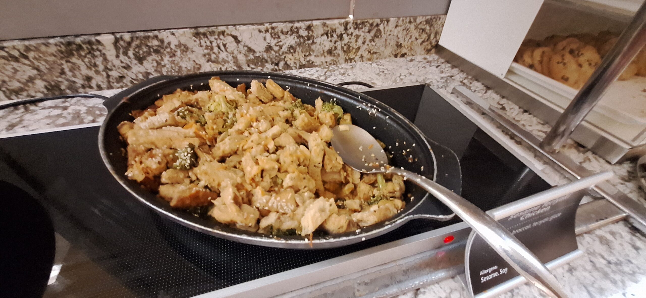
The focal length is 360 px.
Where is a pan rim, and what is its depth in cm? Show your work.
Position in the image: (281, 241)
Edge pixels: (98, 140), (452, 215)
Size in the image = sqrt((452 - 98)^2 + (215 - 140)^2) = 362 px
True size: about 32.1 cm
Depth = focal length * true size / size in the image = 360 * 32.1 / 362 = 31.9 cm
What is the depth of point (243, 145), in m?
0.421
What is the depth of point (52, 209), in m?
0.392
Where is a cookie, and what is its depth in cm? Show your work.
Position in the image: (586, 63)
Edge pixels: (579, 88), (590, 45)
Size in the image = sqrt((590 - 579)^2 + (88 - 45)^2) = 44 px
True size: about 7.0 cm
Depth = focal length * true size / size in the image = 360 * 7.0 / 44 = 57.3 cm
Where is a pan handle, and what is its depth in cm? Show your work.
Position in the image: (133, 90)
Edge pixels: (103, 104), (176, 77)
Size in the image = sqrt((176 - 103)^2 + (104 - 77)^2) = 78 px
True size: about 9.4 cm
Depth = focal length * true size / size in the image = 360 * 9.4 / 78 = 43.4 cm
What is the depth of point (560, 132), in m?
0.498
